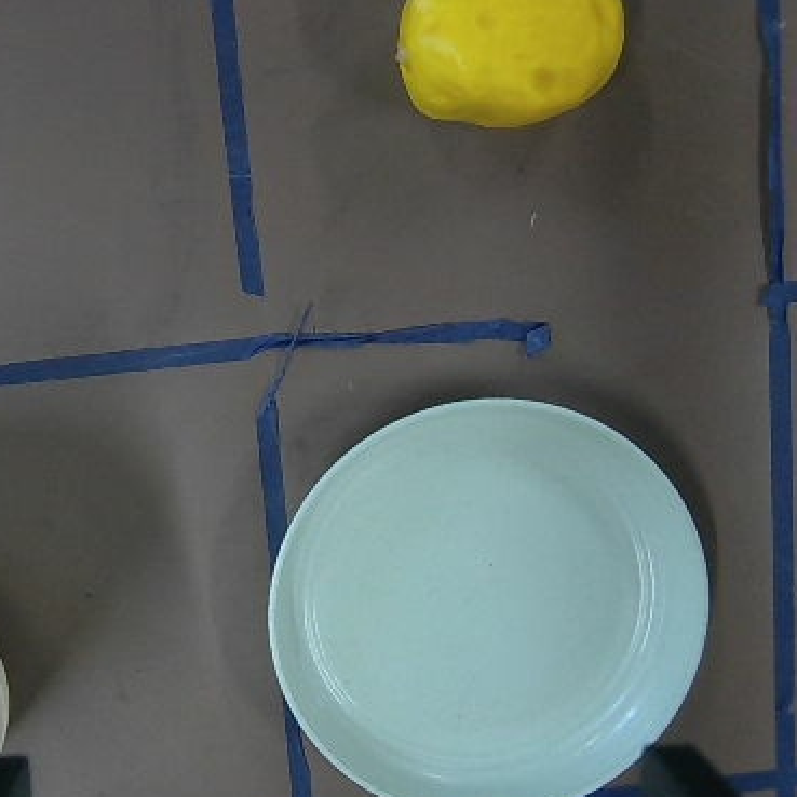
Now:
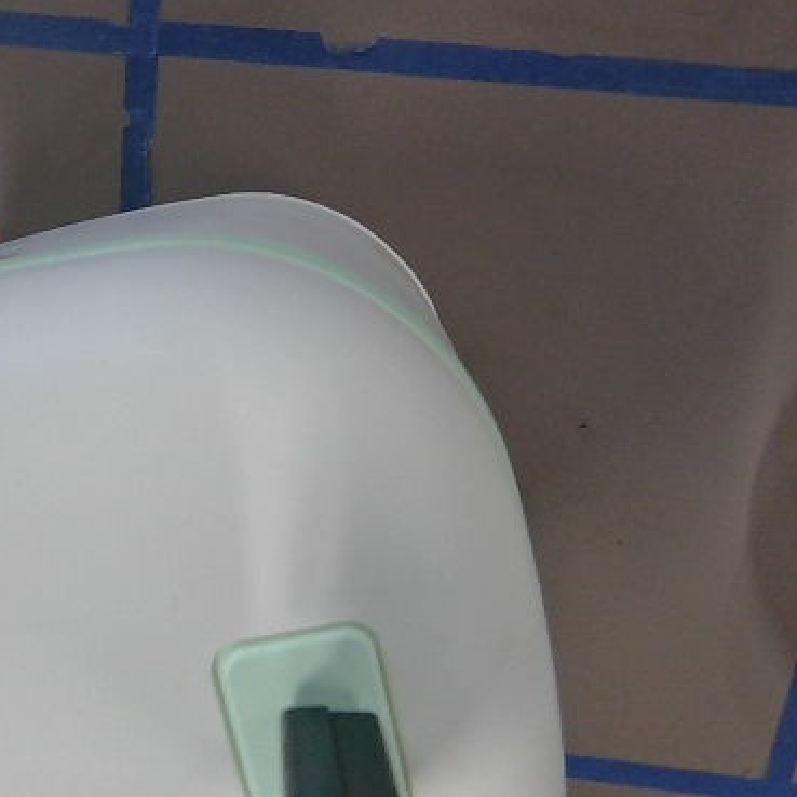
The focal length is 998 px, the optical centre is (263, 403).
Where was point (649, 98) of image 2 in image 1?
[61, 381]
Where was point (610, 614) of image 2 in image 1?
[149, 723]
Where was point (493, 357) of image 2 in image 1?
[15, 562]
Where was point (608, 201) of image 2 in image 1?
[57, 448]
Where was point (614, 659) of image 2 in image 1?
[162, 755]
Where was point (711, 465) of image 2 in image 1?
[180, 604]
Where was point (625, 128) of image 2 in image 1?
[52, 402]
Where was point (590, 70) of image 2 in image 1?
[20, 371]
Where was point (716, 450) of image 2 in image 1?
[179, 593]
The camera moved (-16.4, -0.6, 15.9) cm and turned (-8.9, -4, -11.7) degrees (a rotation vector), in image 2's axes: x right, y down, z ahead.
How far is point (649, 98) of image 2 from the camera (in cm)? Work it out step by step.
Same point in image 1: (61, 381)
Lens distortion: small
With the camera's turn undone = (61, 381) rotated by (8.9, 4, 11.7) degrees = (154, 192)
Parallax in x = 154 - 649 = -495 px
Pixels from centre = 154 - 263 = -109 px
Depth = (focal length * move right - pixels from centre * move ahead) / parallax = (998 * (-16.4) - (-109) * 15.9) / (-495) = (-16367.2 - (-1733.1)) / (-495) = -14634.1 / (-495) = 29.6 cm
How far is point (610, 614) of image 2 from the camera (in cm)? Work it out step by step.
Same point in image 1: (149, 723)
Lens distortion: small
With the camera's turn undone = (149, 723) rotated by (8.9, 4, 11.7) degrees = (177, 537)
Parallax in x = 177 - 610 = -433 px
Pixels from centre = 177 - 263 = -86 px
Depth = (focal length * move right - pixels from centre * move ahead) / parallax = (998 * (-16.4) - (-86) * 15.9) / (-433) = (-16367.2 - (-1367.4)) / (-433) = -14999.8 / (-433) = 34.6 cm
